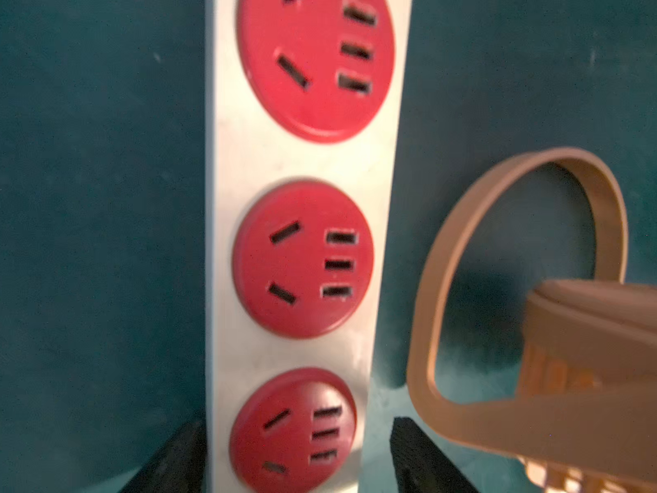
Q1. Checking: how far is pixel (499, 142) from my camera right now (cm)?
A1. 12.8

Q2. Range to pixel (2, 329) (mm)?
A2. 63

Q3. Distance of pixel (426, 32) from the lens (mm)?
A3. 104

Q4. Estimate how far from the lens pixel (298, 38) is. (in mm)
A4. 62

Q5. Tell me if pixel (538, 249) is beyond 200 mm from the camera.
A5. No

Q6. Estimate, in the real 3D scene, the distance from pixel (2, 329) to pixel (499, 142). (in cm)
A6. 18.2

